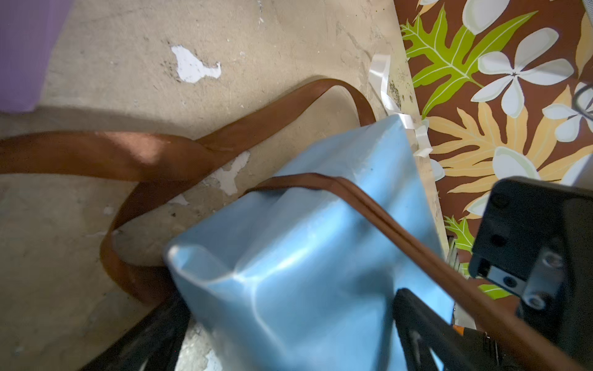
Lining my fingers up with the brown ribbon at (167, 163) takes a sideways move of 63 mm left.
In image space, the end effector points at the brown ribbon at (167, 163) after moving up.
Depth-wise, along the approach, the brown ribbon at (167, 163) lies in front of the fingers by 34 mm.
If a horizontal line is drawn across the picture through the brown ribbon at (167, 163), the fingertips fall below it.
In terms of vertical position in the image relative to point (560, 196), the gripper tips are further down.
